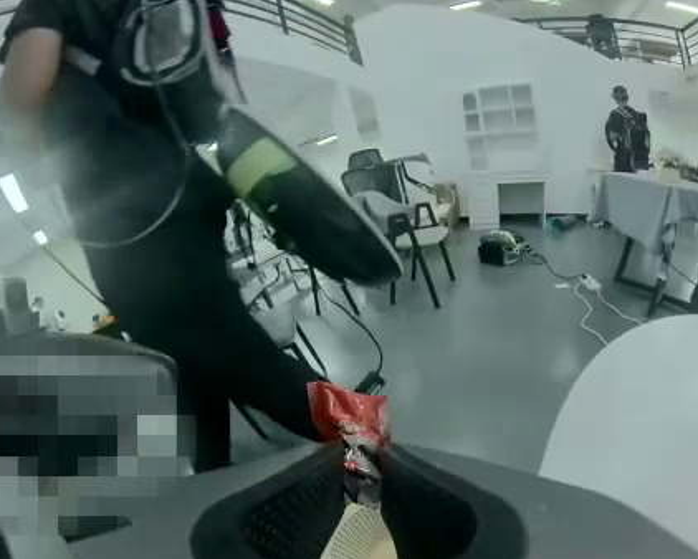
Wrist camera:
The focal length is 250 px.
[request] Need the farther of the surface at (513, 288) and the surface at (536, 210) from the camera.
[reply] surface at (536, 210)
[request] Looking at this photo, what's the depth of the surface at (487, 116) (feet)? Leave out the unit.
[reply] 10.2
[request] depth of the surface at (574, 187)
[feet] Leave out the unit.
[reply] 9.4
